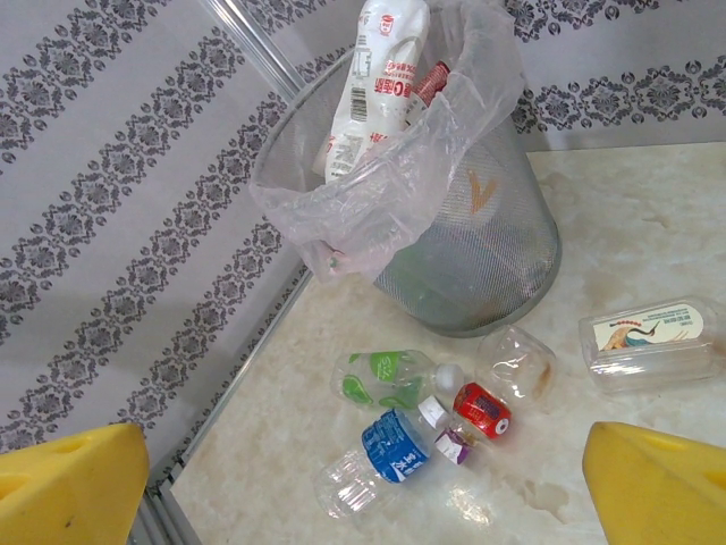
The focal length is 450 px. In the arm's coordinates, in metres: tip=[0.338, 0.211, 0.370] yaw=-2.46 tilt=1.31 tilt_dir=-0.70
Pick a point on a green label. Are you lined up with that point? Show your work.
Green label: at (383, 362)
Going straight down, the gripper lands: below the picture
Error right in the picture ≈ -0.173 m
Error up in the picture ≈ 0.258 m
Picture right, in the arm's axes = (cos(yaw), sin(yaw)) = (cos(-2.46), sin(-2.46)) = (-0.777, -0.630)
Picture up, in the arm's axes = (-sin(yaw), cos(yaw)) = (0.630, -0.777)
Move = error right · picture right + error up · picture up = -0.173 · (-0.777, -0.630) + 0.258 · (0.630, -0.777) = (0.297, -0.091) m
Target = tip + move = (0.338, 0.211) + (0.297, -0.091) = (0.635, 0.120) m
Length of the move = √(0.297² + (-0.091)²) = 0.311 m
Lined up (within 0.02 m)? 0.311 ≥ 0.02, so no
